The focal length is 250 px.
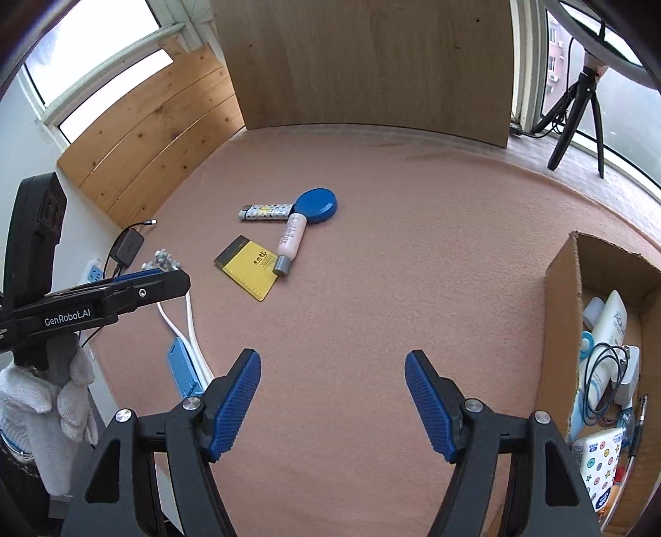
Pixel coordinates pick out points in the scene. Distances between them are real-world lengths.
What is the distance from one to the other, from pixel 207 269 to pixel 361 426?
23.5 centimetres

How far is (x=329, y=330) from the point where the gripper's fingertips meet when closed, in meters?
0.073

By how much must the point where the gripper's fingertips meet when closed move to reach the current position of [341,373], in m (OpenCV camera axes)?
(0.006, 0.029, 0.054)

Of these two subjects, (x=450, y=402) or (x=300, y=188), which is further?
(x=300, y=188)

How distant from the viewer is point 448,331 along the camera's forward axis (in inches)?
7.00

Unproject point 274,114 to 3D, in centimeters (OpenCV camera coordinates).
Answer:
(-11.3, -33.9, 40.8)

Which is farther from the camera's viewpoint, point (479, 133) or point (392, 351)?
point (479, 133)

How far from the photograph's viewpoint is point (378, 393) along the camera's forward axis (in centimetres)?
16.9

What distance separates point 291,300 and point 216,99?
1.707 ft

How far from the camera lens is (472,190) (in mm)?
236

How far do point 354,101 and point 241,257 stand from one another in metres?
0.303

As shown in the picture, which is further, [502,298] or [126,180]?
[126,180]

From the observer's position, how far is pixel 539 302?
164 mm

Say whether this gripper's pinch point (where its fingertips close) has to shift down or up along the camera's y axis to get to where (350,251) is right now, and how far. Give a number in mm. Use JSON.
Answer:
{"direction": "up", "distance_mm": 69}

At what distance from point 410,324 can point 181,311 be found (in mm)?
241

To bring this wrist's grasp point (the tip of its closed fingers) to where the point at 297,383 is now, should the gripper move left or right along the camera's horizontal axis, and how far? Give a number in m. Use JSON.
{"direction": "left", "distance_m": 0.028}

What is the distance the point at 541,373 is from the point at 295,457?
0.654ft

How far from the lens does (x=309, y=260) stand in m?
0.242

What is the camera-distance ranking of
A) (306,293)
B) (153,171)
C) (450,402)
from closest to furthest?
(450,402)
(306,293)
(153,171)

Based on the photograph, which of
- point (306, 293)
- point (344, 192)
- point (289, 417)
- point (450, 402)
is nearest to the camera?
point (450, 402)

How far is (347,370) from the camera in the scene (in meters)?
0.183

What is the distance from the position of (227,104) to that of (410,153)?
44.2cm

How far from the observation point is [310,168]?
31.8cm

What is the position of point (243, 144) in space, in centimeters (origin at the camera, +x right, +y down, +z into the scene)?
(-17.6, -28.3, 42.8)

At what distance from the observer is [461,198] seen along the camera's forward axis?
0.770 ft

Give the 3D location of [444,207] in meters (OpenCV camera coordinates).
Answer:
(0.115, -0.081, 0.234)

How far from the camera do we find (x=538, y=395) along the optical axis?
130 millimetres
